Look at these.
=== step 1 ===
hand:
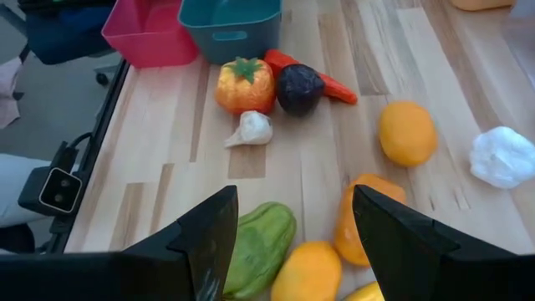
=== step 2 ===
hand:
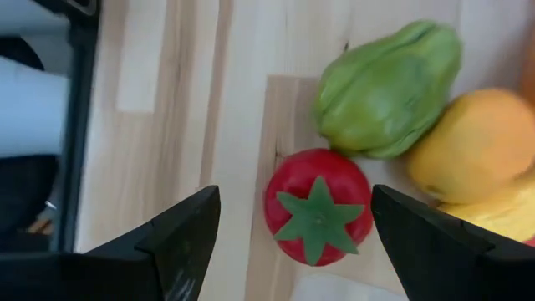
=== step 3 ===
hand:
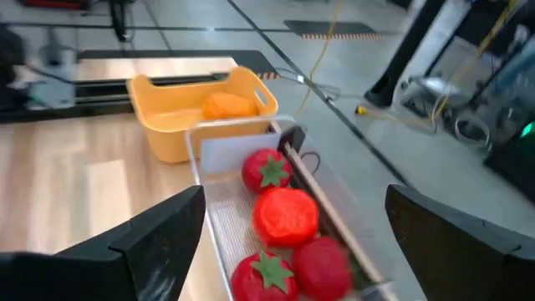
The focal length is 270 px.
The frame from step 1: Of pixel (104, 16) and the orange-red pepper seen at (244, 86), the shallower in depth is the orange-red pepper seen at (244, 86).
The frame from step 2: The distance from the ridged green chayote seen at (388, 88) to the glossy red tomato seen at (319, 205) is 7.1 cm.
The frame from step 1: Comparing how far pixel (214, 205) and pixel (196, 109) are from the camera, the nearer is pixel (214, 205).
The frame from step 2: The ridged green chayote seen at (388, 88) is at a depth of 14.1 cm.
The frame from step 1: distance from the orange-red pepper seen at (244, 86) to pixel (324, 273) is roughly 21.9 cm
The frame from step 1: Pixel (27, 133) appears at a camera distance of 158.6 cm.
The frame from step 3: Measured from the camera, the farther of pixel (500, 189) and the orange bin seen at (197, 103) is pixel (500, 189).
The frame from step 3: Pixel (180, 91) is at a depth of 46.7 cm.
